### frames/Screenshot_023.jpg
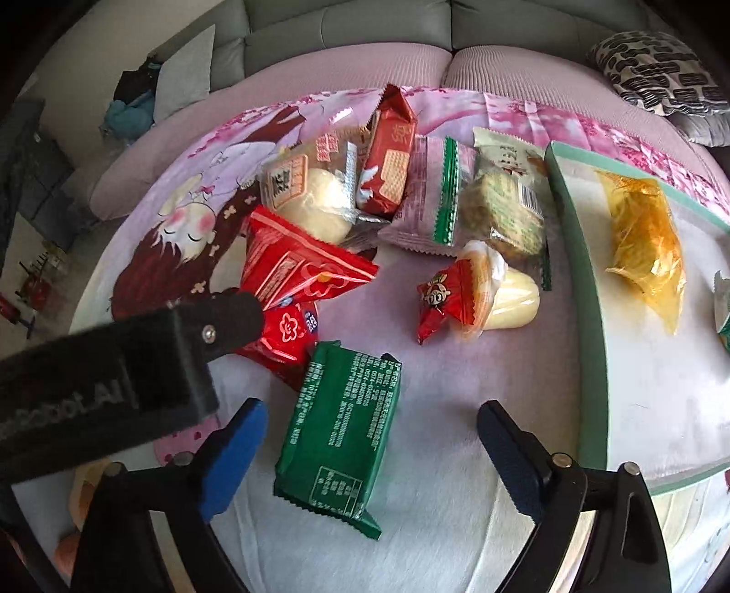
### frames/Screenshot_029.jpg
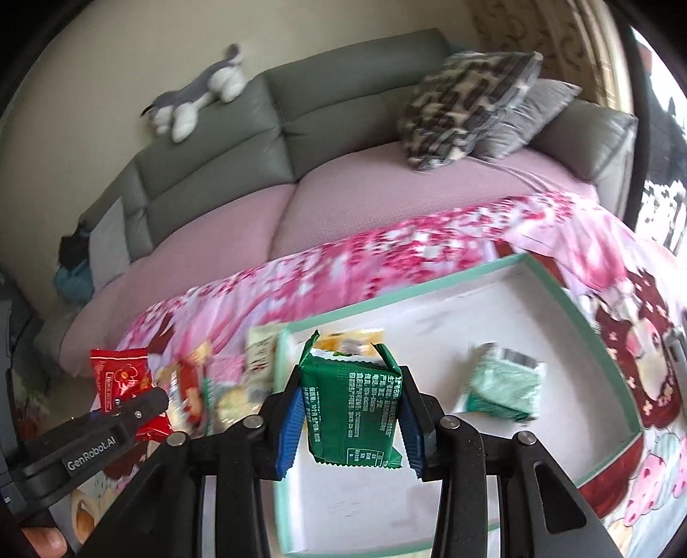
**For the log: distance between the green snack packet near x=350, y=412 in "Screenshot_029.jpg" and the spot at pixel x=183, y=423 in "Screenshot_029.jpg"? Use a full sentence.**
A string stretched from the green snack packet near x=350, y=412 in "Screenshot_029.jpg" to the spot at pixel x=183, y=423 in "Screenshot_029.jpg" would measure 23.9 cm.

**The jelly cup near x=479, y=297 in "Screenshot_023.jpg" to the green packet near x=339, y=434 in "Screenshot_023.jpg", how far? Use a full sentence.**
Taking depth into account, the jelly cup near x=479, y=297 in "Screenshot_023.jpg" and the green packet near x=339, y=434 in "Screenshot_023.jpg" are 7.8 cm apart.

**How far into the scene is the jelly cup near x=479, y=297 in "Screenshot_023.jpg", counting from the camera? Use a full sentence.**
As far as I can tell, the jelly cup near x=479, y=297 in "Screenshot_023.jpg" is 10.6 cm from the camera.

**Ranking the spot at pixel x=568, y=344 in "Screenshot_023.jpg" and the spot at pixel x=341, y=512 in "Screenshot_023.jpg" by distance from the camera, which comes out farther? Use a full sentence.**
As for the spot at pixel x=568, y=344 in "Screenshot_023.jpg" and the spot at pixel x=341, y=512 in "Screenshot_023.jpg", the farther away is the spot at pixel x=568, y=344 in "Screenshot_023.jpg".

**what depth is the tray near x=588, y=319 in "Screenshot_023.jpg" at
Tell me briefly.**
The tray near x=588, y=319 in "Screenshot_023.jpg" sits 10.5 cm from the camera.

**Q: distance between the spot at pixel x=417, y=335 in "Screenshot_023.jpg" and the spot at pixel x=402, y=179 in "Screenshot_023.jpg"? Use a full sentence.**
The Euclidean distance from the spot at pixel x=417, y=335 in "Screenshot_023.jpg" to the spot at pixel x=402, y=179 in "Screenshot_023.jpg" measures 8.5 cm.

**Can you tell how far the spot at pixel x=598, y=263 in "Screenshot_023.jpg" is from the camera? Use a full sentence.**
The estimated depth of the spot at pixel x=598, y=263 in "Screenshot_023.jpg" from the camera is 12.9 cm.

